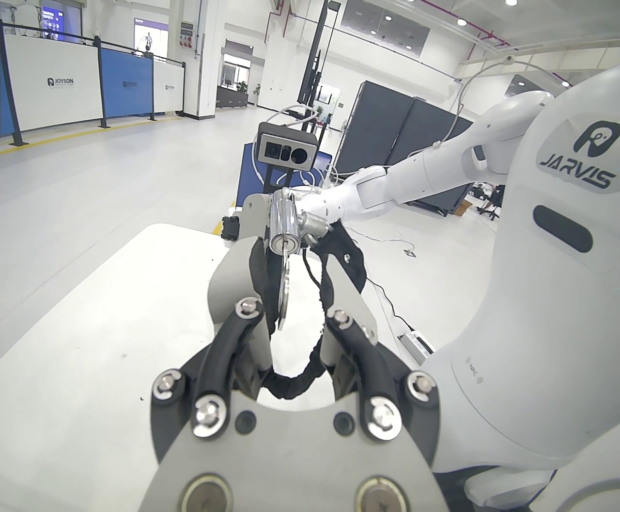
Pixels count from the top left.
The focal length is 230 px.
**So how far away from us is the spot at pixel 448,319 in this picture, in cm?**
About 176.2 centimetres from the camera.

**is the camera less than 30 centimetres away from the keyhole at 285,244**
Yes

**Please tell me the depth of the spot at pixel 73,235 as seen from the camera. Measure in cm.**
Looks like 145.8 centimetres.

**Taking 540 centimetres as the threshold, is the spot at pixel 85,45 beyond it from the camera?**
No

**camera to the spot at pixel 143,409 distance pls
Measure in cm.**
About 34.1 centimetres from the camera.

